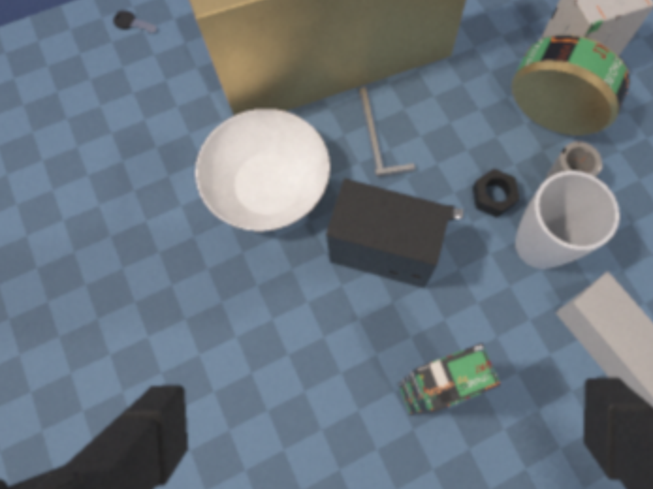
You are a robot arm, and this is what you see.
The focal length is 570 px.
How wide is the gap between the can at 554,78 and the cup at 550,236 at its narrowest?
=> 7.0 cm
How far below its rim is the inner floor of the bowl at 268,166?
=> 3.0 cm
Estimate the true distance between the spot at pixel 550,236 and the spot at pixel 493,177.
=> 9.5 cm
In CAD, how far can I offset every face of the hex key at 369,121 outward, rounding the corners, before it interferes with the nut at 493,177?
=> 4.9 cm
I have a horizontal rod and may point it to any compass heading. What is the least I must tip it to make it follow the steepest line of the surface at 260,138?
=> 47 degrees
